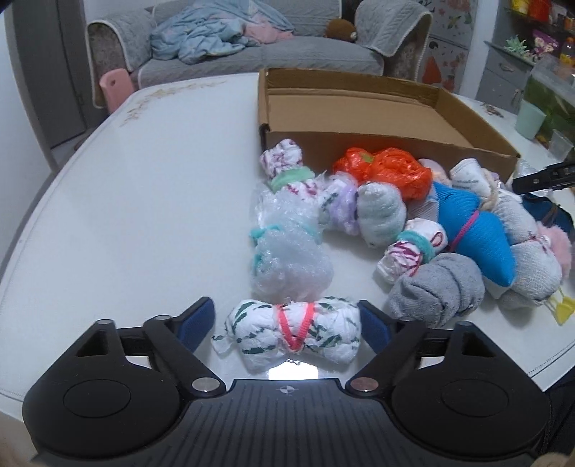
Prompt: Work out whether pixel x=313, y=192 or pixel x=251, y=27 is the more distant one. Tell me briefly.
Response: I think pixel x=251, y=27.

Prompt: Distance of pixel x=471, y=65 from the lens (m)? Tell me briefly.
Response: Its depth is about 1.113 m.

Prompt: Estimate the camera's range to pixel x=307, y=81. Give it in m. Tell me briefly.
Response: Around 0.379 m.

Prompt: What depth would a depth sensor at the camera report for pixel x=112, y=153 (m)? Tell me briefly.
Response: 0.285 m from the camera.

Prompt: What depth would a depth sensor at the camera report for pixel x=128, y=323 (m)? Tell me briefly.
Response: Roughly 0.149 m from the viewpoint.

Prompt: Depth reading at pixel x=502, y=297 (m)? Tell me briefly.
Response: About 0.158 m from the camera.

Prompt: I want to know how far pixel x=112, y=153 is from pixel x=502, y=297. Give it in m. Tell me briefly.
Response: Around 0.450 m.

